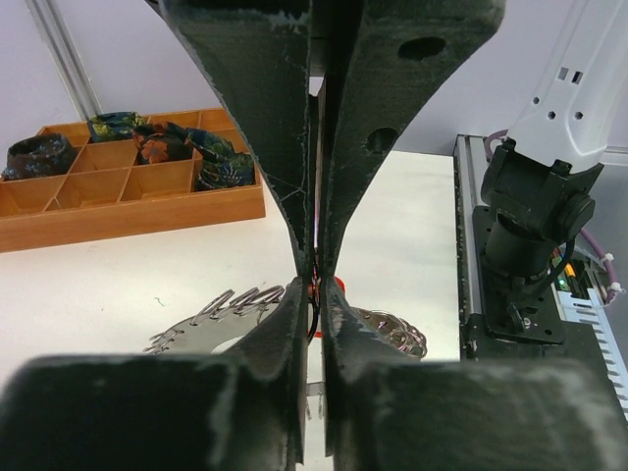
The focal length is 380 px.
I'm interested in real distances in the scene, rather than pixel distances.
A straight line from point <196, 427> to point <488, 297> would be 15.7 inches long.
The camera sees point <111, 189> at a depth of 20.5 inches.
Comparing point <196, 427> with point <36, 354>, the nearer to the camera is point <196, 427>.
